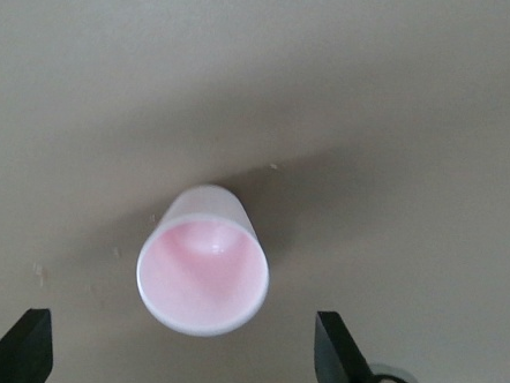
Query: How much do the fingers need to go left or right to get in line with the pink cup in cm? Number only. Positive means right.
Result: 0.3
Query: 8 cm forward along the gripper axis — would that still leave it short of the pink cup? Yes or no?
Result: yes
